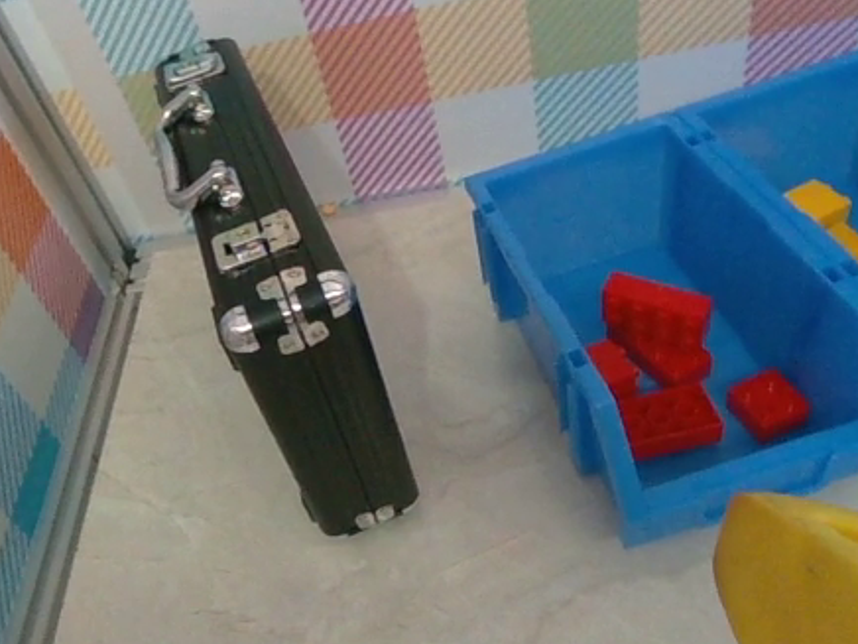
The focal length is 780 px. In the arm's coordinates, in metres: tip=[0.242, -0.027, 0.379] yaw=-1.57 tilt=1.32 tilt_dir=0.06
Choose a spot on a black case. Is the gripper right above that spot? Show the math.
Black case: pixel (290, 322)
Where the gripper would land: below the image
Gap right in the image ≈ -0.051 m
Gap up in the image ≈ 0.192 m
Image right, in the arm's axes = (cos(yaw), sin(yaw)) = (cos(-1.57), sin(-1.57)) = (0.001, -1.000)
Image up, in the arm's axes = (-sin(yaw), cos(yaw)) = (1.000, 0.001)
Move = gap right × image right + gap up × image up = -0.051 × (0.001, -1.000) + 0.192 × (1.000, 0.001) = (0.192, 0.051) m
Target = tip + move = (0.242, -0.027) + (0.192, 0.051) = (0.434, 0.024) m
Distance to move = √(0.192² + 0.051²) = 0.199 m
Lined up (within 0.02 m)? 0.199 ≥ 0.02, so no
